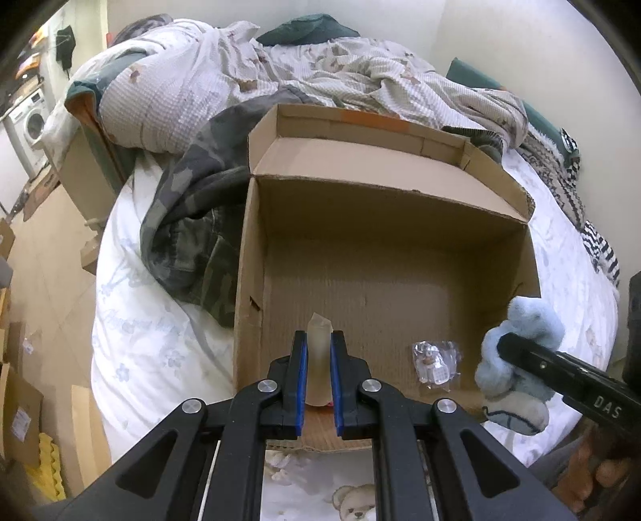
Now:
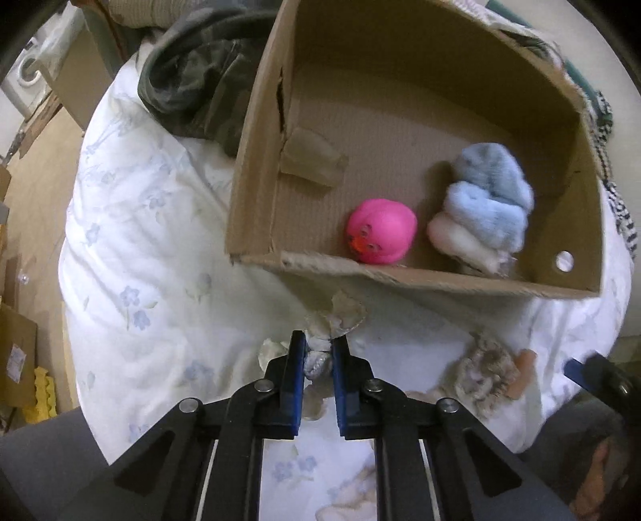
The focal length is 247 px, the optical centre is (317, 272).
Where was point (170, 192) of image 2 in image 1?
[183, 355]
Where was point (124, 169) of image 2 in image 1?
[141, 324]
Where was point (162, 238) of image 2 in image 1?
[182, 389]
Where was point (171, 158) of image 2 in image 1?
[178, 322]
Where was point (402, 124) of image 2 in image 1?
[355, 287]
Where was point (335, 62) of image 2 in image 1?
[299, 235]
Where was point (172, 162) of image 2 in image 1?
[179, 326]
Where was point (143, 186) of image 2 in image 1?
[160, 345]
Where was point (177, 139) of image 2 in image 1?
[180, 306]
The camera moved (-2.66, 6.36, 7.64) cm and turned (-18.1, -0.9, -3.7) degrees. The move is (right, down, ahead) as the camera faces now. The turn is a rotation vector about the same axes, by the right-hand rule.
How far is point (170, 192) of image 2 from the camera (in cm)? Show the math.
Match in image 1: (183, 355)
Lens distortion: too large to triangulate
Depth by eye ≈ 15.3 cm
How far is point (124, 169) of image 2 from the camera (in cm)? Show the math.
Match in image 1: (141, 324)
Lens distortion: too large to triangulate
Depth by eye ≈ 15.2 cm
